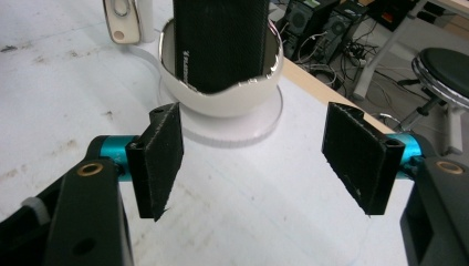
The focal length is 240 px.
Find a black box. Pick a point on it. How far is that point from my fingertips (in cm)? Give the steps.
Where the fingertips would meet: pixel (253, 146), depth ≈ 11.2 cm
Black box: pixel (220, 41), depth ≈ 23.8 cm
Forward = object depth - fingertip depth = 23.8 - 11.2 = 12.6 cm
Right of the fingertips ≈ -2.2 cm
Down from the fingertips ≈ -9.7 cm
Distance = √(forward² + right² + down²) = √(12.6² + (-2.2)² + (-9.7)²) = 16.1 cm
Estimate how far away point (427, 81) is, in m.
0.792
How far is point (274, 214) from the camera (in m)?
0.243
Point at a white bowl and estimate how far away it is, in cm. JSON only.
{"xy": [221, 102], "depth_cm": 23.1}
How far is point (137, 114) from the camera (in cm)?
28.3
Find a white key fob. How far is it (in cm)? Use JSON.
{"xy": [123, 19], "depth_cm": 31.0}
